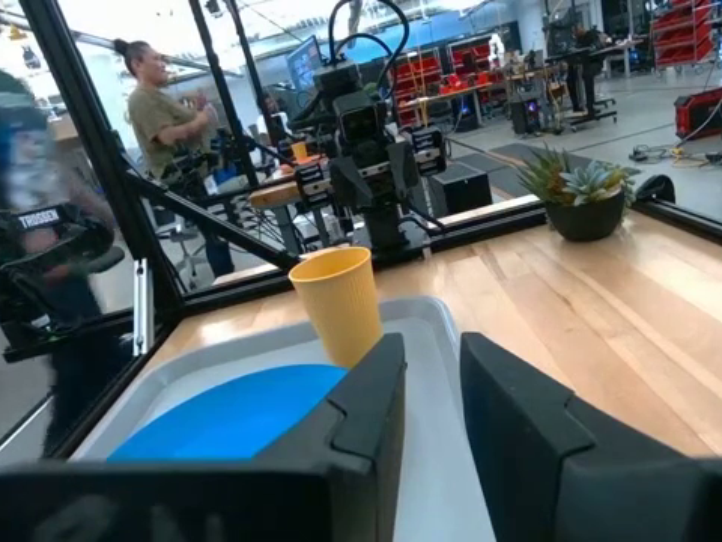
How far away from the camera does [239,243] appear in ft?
2.60

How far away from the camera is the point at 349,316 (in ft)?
1.54

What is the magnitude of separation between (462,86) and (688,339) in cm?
527.1

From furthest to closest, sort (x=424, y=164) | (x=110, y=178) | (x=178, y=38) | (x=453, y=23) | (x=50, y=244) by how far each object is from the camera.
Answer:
(x=453, y=23), (x=178, y=38), (x=50, y=244), (x=110, y=178), (x=424, y=164)

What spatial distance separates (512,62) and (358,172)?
5.32 metres

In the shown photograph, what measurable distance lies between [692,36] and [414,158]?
5.73 metres

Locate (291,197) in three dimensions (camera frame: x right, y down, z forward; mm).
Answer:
(-301, -319, 2164)

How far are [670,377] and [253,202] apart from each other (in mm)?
1996

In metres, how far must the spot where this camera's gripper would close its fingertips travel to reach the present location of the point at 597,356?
0.36

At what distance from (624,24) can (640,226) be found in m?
5.58

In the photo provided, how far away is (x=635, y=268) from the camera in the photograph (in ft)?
1.76

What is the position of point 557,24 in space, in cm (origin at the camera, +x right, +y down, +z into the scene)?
(209.8, -262.7, 504.9)

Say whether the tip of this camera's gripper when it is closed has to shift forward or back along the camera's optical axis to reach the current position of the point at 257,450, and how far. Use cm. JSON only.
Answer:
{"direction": "forward", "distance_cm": 31.2}

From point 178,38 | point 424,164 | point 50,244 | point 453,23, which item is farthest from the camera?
point 453,23

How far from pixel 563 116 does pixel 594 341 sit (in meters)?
5.43

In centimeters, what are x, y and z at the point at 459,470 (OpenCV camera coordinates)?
(7.2, 14.4, 34.8)

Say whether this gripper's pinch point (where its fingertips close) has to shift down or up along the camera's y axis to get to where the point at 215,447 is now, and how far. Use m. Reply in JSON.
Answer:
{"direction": "down", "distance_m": 0.142}

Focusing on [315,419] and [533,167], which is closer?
[315,419]

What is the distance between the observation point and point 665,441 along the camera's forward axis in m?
0.31

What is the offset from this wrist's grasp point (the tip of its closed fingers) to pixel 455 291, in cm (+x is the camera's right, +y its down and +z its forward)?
(10.3, 0.7, 51.4)

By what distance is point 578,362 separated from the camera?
0.41 metres

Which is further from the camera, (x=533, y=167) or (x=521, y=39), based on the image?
(x=521, y=39)

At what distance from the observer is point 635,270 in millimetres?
532

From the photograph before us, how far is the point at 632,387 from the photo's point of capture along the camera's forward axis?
36.7 centimetres

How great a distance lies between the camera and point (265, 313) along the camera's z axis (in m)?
0.74

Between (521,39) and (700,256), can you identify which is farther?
(521,39)

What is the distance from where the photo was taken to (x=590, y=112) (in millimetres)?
5056
